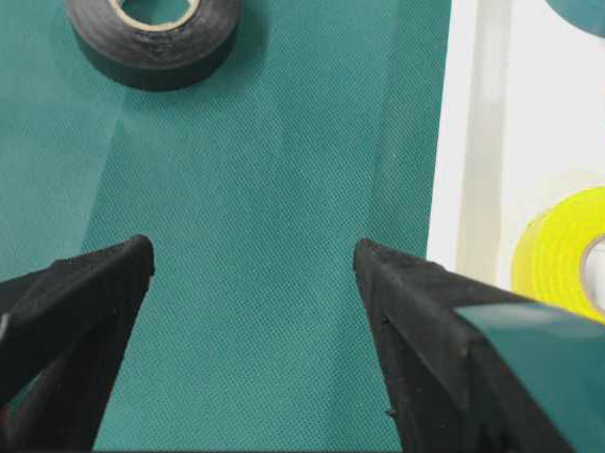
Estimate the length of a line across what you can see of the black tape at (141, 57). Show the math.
Physical size ≈ 6.3 cm
Edge pixels: (74, 28), (236, 28)
Size in pixels = 236 - 74 = 162 px
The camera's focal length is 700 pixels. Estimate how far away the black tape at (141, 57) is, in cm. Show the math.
Distance from the camera = focal length * physical size / size in pixels = 700 * 6.3 / 162 = 27.2 cm
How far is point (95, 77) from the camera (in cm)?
28.5
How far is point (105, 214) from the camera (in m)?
0.269
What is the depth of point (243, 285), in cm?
26.7
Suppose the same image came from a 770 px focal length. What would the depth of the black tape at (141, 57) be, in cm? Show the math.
Distance from the camera = focal length * physical size / size in pixels = 770 * 6.3 / 162 = 29.9 cm
